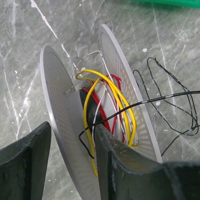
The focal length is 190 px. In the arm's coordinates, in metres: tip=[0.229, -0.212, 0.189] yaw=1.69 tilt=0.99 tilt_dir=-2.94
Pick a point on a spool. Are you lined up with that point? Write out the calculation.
Spool: pixel (58, 96)
Where the gripper would land if it went straight down: (78, 125)
Offset right in the image: about -0.015 m
Offset up in the image: about 0.026 m
Image right, in the arm's axes = (cos(yaw), sin(yaw)) = (cos(1.69), sin(1.69)) = (-0.119, 0.993)
Image up, in the arm's axes = (-sin(yaw), cos(yaw)) = (-0.993, -0.119)
Move = offset right * image right + offset up * image up = -0.015 * (-0.119, 0.993) + 0.026 * (-0.993, -0.119) = (-0.024, -0.018) m
New position = tip + move = (0.229, -0.212) + (-0.024, -0.018) = (0.205, -0.230) m
Distance to move = sqrt((-0.024)^2 + (-0.018)^2) = 0.030 m
Lined up (within 0.02 m)? 0.030 >= 0.02, so no
